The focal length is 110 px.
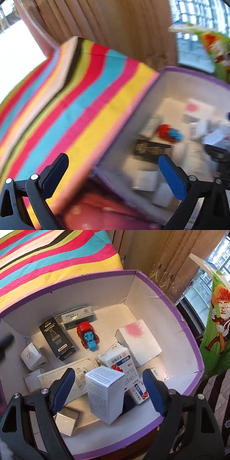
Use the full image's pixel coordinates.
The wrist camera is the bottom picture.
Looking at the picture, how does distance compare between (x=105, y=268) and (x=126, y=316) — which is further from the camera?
(x=126, y=316)

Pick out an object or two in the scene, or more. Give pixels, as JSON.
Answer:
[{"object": "striped cloth", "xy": [33, 262]}, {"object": "small white printed carton", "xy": [105, 394]}, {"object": "black carton", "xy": [57, 338]}, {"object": "purple-rimmed white cardboard box", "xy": [194, 343]}, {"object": "green cartoon-printed bag", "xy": [222, 329]}]

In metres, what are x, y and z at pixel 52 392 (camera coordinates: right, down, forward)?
(-0.049, 0.039, 0.070)

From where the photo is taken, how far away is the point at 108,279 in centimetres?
17.7

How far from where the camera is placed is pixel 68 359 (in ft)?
0.69

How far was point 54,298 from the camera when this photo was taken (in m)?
0.15

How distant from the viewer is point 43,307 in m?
0.16

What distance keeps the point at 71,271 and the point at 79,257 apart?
0.181ft

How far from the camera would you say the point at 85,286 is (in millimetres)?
169

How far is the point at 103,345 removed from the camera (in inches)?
9.33

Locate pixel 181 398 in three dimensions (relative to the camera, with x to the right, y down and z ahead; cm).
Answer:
(5.3, 4.2, 6.7)

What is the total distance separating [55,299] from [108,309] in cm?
13.7

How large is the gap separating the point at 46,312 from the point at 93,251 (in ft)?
0.57

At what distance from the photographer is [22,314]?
0.449 feet

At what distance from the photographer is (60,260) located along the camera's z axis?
16.7cm

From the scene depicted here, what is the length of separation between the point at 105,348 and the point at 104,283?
0.446 ft

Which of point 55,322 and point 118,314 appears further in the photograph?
point 118,314
